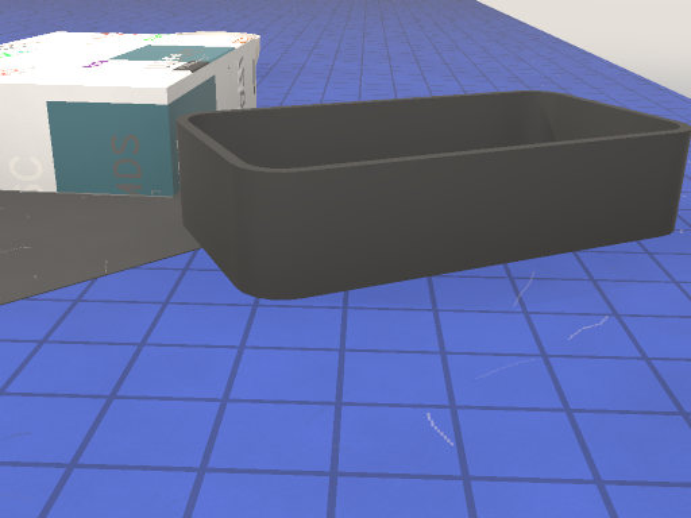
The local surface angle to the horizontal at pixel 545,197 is 90°.
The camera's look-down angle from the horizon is 21°.
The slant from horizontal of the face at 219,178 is 90°.
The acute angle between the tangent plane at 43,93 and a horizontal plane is 90°.
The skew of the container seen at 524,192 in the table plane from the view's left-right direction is 25°.
